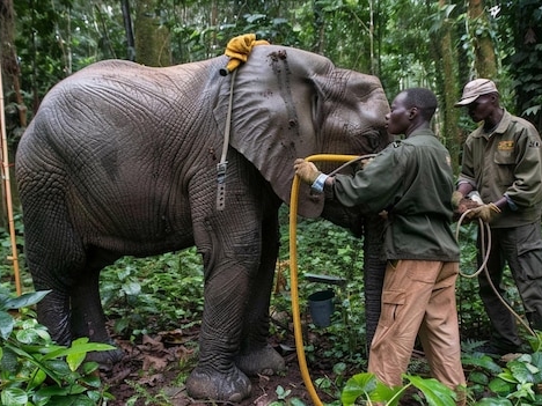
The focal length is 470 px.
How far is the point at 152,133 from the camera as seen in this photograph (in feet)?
10.7

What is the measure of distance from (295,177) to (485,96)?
1669 mm

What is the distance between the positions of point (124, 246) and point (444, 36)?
8677mm

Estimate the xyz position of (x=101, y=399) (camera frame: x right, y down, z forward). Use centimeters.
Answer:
(-114, 132, 315)

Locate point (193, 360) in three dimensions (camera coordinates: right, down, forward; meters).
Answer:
(-0.62, 1.27, 3.80)

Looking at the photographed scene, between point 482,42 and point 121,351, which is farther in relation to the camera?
point 482,42

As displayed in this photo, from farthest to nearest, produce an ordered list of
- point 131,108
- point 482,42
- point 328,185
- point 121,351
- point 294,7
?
point 294,7
point 482,42
point 121,351
point 131,108
point 328,185

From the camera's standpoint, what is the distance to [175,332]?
427cm

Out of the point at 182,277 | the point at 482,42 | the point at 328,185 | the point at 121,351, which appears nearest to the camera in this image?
the point at 328,185

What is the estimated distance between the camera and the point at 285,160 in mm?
3130

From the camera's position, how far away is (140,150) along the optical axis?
325cm

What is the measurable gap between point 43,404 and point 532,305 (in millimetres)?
3311

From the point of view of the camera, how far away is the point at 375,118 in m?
3.29

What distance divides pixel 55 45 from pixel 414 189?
258 inches

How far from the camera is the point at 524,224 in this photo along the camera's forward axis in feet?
11.6

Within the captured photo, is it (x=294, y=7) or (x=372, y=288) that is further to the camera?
(x=294, y=7)

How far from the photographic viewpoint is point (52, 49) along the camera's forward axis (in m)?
7.21

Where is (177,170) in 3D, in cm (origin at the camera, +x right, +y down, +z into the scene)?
(-65, -23, 329)

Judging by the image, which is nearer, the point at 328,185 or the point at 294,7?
the point at 328,185

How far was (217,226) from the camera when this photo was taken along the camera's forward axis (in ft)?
10.4

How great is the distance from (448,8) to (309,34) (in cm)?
330

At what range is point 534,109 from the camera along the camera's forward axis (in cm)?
602

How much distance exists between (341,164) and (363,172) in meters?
0.67
